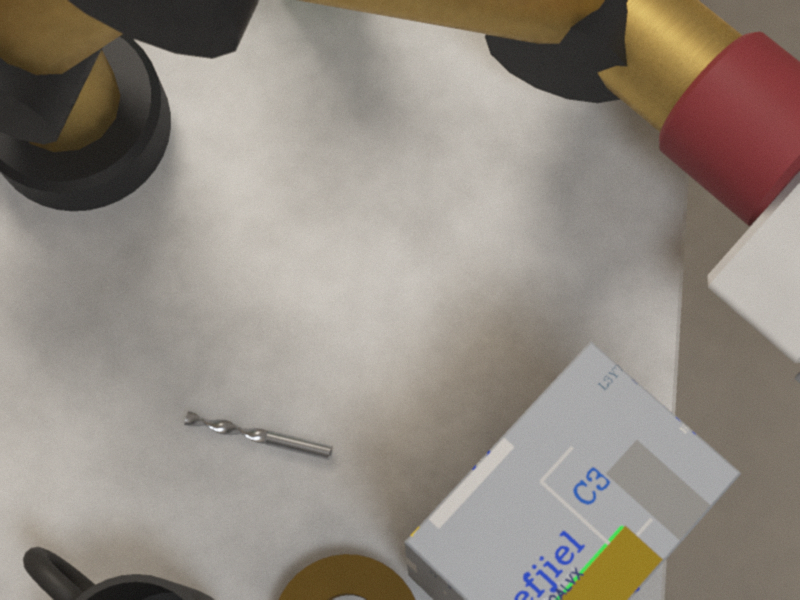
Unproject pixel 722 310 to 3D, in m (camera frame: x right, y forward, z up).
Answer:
(0.346, 1.431, -0.011)

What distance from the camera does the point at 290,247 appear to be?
64.7 cm

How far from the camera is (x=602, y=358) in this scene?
17.78 inches

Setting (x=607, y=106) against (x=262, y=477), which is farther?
(x=607, y=106)

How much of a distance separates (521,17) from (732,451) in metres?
0.962

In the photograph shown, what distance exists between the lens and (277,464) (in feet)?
2.030

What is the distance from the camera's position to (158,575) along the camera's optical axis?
606mm

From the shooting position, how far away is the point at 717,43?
1.802 feet

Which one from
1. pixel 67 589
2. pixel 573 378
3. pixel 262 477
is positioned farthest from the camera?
pixel 262 477

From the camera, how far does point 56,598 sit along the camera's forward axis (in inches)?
20.95

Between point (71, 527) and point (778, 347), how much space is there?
0.324m

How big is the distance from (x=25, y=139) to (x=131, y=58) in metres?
0.083

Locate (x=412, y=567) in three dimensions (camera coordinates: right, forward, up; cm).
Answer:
(0.5, 52.2, -10.5)

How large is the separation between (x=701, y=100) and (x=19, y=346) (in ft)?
1.096

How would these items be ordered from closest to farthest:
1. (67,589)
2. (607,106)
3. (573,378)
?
(573,378)
(67,589)
(607,106)

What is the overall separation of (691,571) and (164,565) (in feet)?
2.848

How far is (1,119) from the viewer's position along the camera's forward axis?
560 mm

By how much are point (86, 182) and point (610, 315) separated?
254 mm

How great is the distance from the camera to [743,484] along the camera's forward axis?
1.382 meters

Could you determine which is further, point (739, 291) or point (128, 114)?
point (128, 114)

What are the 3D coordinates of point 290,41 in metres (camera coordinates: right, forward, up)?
(-0.055, 0.675, 0.131)

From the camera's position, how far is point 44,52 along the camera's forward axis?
0.495 m
